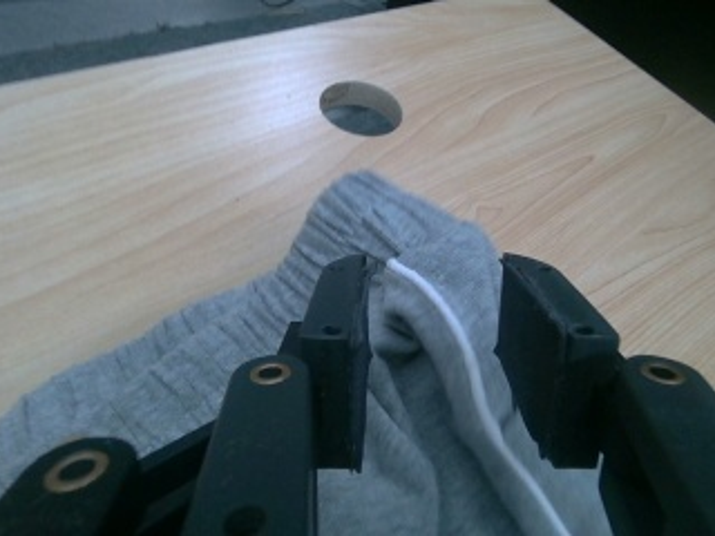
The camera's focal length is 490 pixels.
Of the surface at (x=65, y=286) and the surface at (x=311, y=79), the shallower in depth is the surface at (x=65, y=286).
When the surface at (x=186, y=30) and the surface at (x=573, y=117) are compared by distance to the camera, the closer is the surface at (x=573, y=117).
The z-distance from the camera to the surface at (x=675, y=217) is two hundred eighty-one millimetres.
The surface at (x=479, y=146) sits two hundred eighty-six millimetres from the camera.
